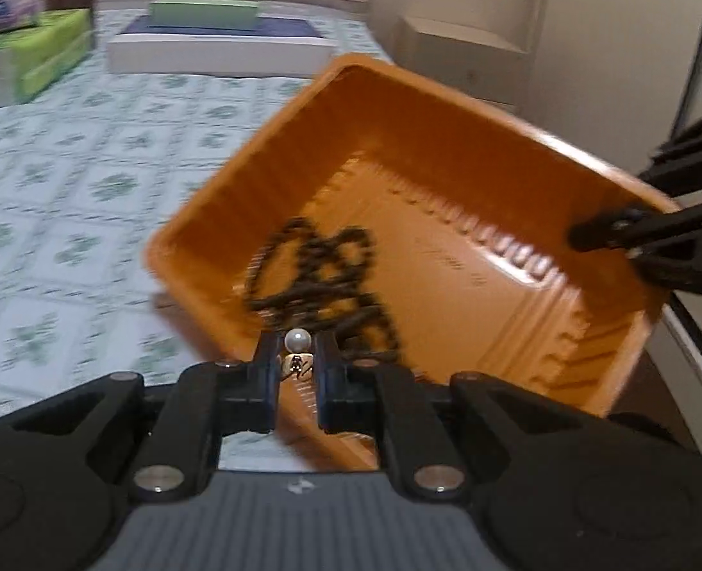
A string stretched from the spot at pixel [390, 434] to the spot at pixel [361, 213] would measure 10.4 inches.
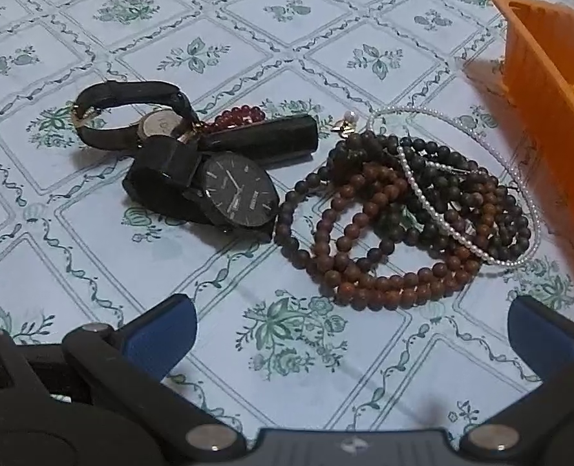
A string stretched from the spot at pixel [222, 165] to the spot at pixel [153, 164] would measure 1.3 inches.
